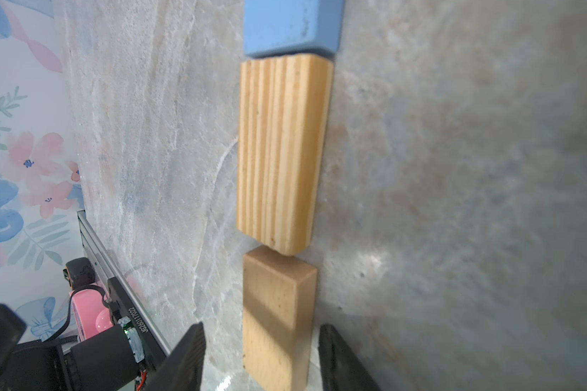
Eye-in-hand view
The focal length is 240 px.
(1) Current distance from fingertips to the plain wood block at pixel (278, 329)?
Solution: approximately 0.2 in
